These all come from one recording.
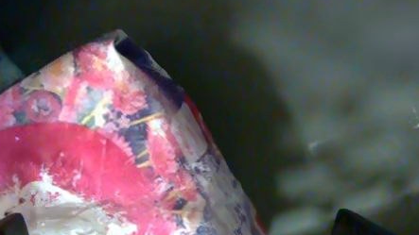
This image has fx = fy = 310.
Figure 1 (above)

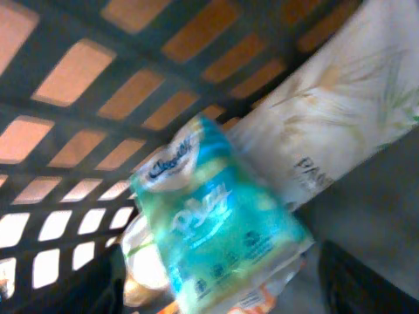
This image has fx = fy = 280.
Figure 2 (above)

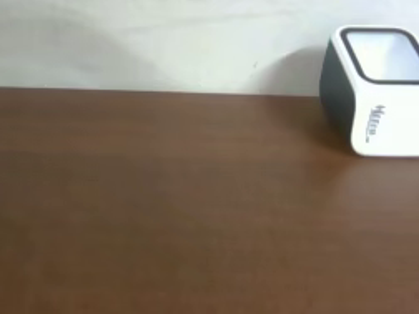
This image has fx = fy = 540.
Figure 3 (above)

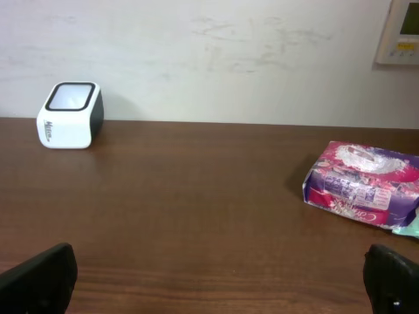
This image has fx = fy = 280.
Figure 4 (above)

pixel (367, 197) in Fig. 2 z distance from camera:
6 inches
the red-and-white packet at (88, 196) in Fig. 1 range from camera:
4 inches
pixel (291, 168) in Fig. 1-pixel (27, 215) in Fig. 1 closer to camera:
Pixel (27, 215) in Fig. 1
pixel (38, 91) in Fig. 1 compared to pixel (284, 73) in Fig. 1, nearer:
Pixel (38, 91) in Fig. 1
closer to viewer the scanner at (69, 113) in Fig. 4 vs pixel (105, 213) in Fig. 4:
Pixel (105, 213) in Fig. 4
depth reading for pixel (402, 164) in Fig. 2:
5 inches
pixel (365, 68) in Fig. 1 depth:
6 inches
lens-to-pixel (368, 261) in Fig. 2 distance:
6 inches
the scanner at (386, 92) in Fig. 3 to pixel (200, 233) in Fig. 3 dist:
9 inches
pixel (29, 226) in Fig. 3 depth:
15 inches
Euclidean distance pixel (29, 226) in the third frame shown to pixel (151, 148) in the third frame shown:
6 inches
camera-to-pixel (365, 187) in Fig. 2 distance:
6 inches
